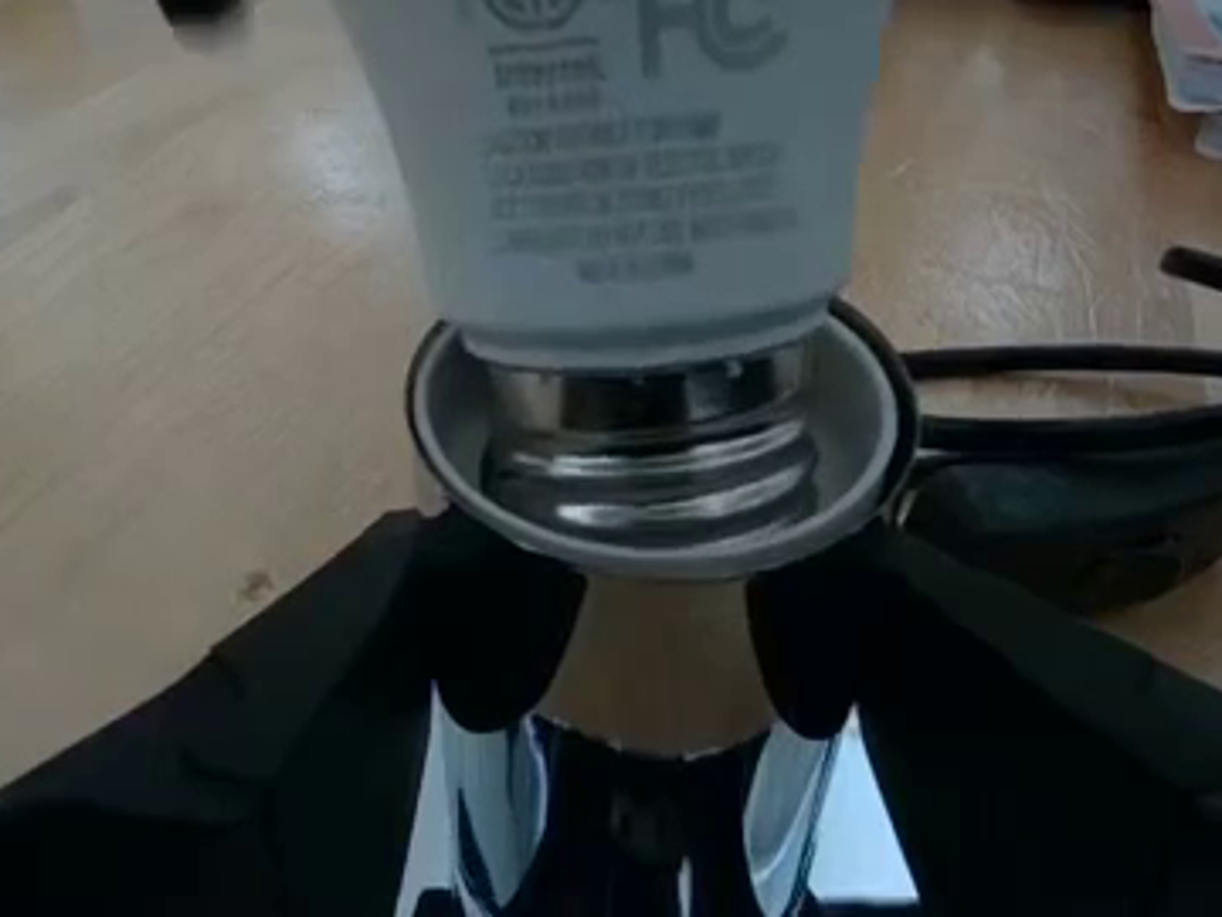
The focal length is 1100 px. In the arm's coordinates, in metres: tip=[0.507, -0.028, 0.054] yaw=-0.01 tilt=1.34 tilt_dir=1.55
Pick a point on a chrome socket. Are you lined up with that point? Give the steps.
Chrome socket: at (609, 843)
Spot straight below the gripper: (595, 875)
Offset right in the picture ≈ -0.003 m
Offset up in the picture ≈ -0.022 m, after correcting for the viewing angle (in raw pixels, the point is above the landing spot)
Picture right, in the arm's axes = (cos(yaw), sin(yaw)) = (cos(-0.01), sin(-0.01)) = (1.000, -0.010)
Picture up, in the arm's axes = (-sin(yaw), cos(yaw)) = (0.010, 1.000)
Move = offset right × picture right + offset up × picture up = -0.003 × (1.000, -0.010) + (-0.022) × (0.010, 1.000) = (-0.003, -0.022) m
Goal = tip + move = (0.507, -0.028) + (-0.003, -0.022) = (0.504, -0.050) m
Length of the move = √((-0.003)² + (-0.022)²) = 0.022 m
Lined up (within 0.02 m)? 0.022 ≥ 0.02, so no
